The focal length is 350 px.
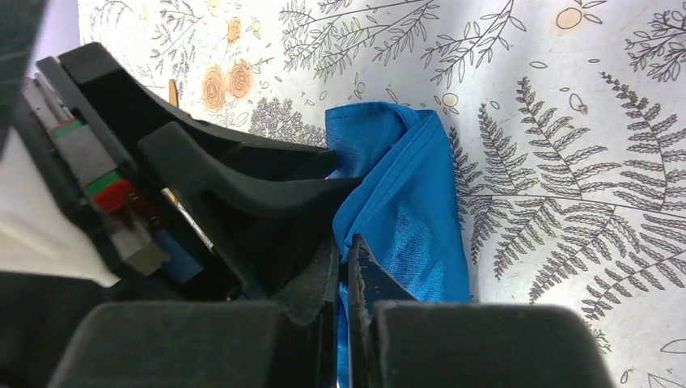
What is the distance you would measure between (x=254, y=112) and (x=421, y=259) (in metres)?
0.179

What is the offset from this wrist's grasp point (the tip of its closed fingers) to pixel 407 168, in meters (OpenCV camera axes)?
(0.028, -0.031, 0.006)

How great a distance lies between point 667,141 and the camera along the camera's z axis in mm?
124

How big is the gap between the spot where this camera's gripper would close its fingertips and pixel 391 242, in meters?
0.026

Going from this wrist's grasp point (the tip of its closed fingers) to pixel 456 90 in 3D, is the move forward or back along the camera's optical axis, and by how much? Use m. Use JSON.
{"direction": "forward", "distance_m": 0.020}

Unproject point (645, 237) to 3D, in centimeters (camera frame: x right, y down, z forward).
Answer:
(11.3, 1.5, 13.1)

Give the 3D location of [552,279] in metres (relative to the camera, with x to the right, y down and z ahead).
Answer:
(0.091, 0.036, 0.153)

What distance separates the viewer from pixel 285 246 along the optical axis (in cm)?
14.4

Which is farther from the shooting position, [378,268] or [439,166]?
[439,166]

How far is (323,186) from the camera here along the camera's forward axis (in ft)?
0.484

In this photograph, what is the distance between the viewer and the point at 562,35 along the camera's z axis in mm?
139

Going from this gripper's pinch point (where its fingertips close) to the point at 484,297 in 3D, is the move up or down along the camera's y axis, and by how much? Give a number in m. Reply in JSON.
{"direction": "down", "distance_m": 0.032}

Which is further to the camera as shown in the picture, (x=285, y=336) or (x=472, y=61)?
(x=472, y=61)

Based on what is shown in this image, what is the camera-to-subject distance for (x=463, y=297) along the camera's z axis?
17.2 centimetres

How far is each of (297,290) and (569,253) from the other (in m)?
0.124

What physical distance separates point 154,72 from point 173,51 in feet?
0.157

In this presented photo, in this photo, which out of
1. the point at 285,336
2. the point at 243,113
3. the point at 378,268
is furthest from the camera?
the point at 243,113

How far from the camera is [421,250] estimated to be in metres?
0.163

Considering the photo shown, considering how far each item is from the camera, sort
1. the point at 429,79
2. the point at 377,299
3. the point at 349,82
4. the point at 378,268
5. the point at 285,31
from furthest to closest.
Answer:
the point at 285,31 > the point at 349,82 > the point at 429,79 > the point at 378,268 > the point at 377,299

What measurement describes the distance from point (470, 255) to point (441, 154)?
0.053 metres

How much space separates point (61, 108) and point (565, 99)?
0.583 ft

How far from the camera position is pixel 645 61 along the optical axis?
0.125 meters

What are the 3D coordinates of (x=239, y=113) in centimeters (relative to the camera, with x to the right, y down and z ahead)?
(-8.6, -6.9, 28.3)

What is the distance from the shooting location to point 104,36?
1.474 feet

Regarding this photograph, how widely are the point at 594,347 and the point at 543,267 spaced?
14.0cm

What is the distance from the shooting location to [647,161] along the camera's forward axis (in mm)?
128
